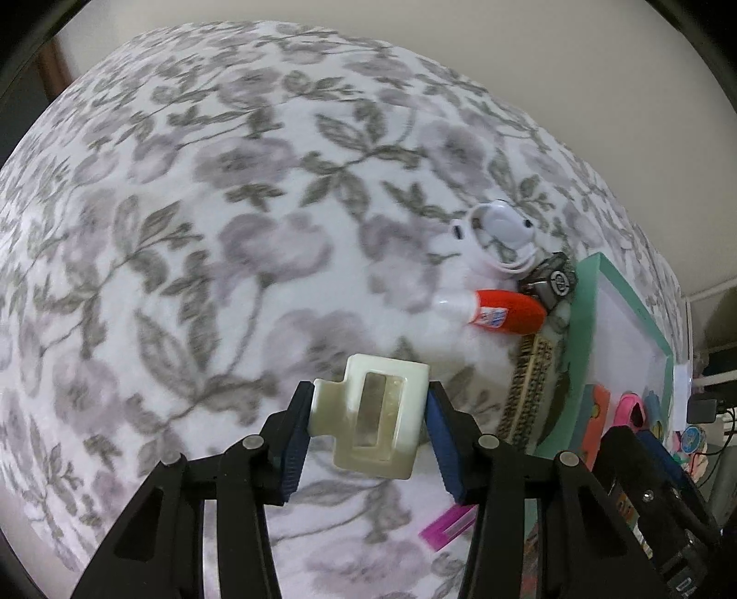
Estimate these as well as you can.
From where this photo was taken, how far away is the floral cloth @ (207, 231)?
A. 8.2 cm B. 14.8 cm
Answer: B
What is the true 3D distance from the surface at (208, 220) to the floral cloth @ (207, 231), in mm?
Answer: 8 mm
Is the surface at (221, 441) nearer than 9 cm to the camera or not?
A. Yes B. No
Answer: B
